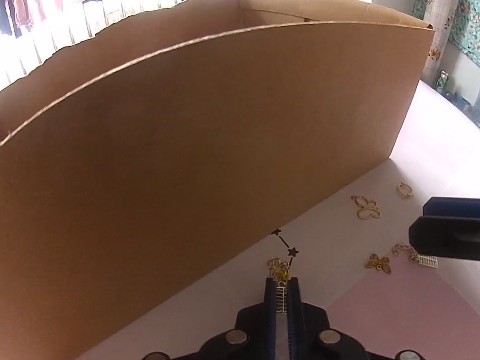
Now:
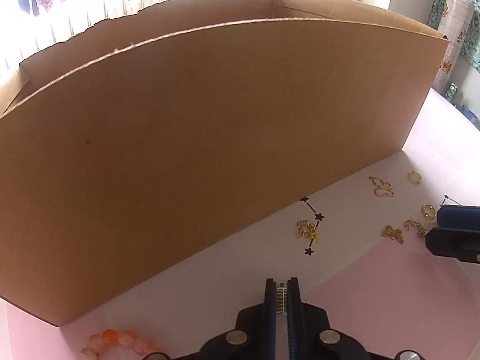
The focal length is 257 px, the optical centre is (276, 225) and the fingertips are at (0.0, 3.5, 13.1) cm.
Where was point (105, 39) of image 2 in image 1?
[69, 68]
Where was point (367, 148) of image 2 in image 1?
[350, 160]
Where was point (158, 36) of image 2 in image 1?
[126, 61]
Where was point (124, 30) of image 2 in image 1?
[88, 55]
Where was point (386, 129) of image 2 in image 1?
[372, 136]
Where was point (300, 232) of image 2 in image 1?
[271, 273]
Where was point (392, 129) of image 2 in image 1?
[378, 135]
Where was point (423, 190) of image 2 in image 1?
[414, 204]
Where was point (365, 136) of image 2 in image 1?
[348, 146]
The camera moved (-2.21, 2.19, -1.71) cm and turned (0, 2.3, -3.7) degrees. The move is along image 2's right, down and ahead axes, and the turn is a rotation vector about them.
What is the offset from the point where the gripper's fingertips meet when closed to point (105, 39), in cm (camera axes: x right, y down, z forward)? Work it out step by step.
In image 1: (69, 68)
Lens distortion: too large to triangulate
Estimated depth ~ 15.2 cm
Right of the camera ~ -16.2 cm
Down from the camera ~ -17.7 cm
From the fingertips = (right, down, depth) - fingertips = (-16.2, -17.7, 15.2) - (0.0, 3.5, 13.1) = (-16.2, -21.2, 2.1) cm
Between the fingers? no
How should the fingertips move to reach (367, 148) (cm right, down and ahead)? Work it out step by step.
In image 1: (350, 160)
Lens distortion: too large to triangulate
Estimated depth ~ 16.0 cm
Right of the camera ~ 6.1 cm
Down from the camera ~ -5.2 cm
From the fingertips = (right, down, depth) - fingertips = (6.1, -5.2, 16.0) - (0.0, 3.5, 13.1) = (6.1, -8.7, 2.9) cm
Between the fingers? no
